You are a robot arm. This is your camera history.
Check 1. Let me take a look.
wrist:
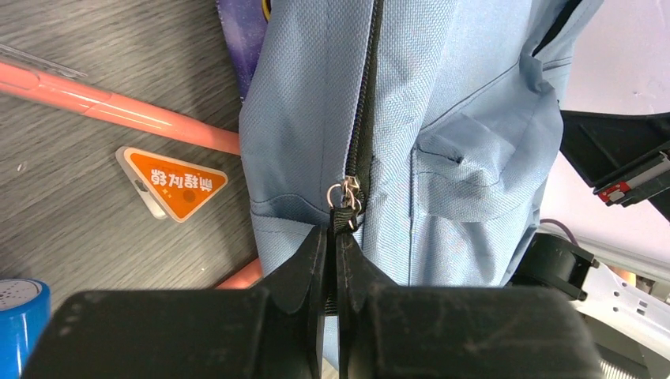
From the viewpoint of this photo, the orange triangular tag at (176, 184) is 155 millimetres away.
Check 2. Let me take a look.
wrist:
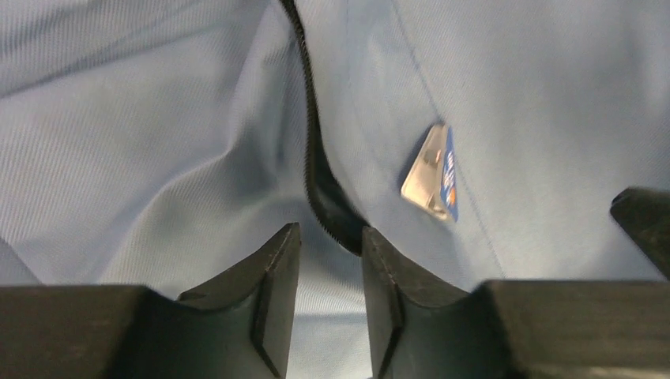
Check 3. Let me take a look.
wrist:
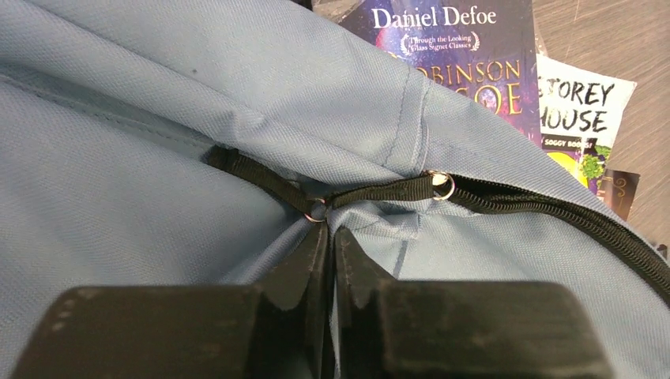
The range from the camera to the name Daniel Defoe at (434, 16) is 203 millimetres.
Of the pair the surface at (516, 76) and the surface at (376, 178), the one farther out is the surface at (516, 76).
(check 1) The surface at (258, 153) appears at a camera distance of 147 millimetres.
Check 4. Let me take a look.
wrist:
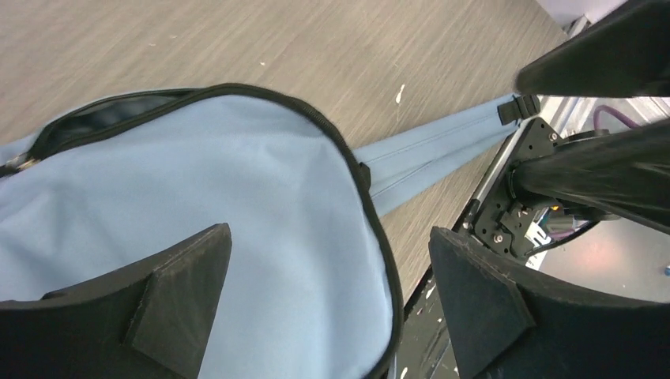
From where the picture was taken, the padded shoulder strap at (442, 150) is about 411 millimetres away.
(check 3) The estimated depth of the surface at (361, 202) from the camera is 150 millimetres.
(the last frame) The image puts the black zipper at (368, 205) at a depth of 258 millimetres.
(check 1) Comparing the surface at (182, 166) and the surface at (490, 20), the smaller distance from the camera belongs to the surface at (182, 166).
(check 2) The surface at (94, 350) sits 31 millimetres from the camera.
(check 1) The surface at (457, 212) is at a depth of 161 millimetres.
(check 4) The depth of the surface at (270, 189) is 259 millimetres.
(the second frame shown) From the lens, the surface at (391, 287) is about 83 millimetres away.
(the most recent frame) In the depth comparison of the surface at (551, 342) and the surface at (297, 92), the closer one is the surface at (551, 342).
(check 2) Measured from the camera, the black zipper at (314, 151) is 157 millimetres away.
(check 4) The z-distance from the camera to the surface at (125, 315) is 75 millimetres.
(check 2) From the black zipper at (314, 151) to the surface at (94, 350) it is 131 millimetres.
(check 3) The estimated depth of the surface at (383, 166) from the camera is 146 millimetres.
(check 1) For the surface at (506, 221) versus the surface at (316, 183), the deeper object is the surface at (506, 221).
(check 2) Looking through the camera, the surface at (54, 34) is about 118 millimetres away.
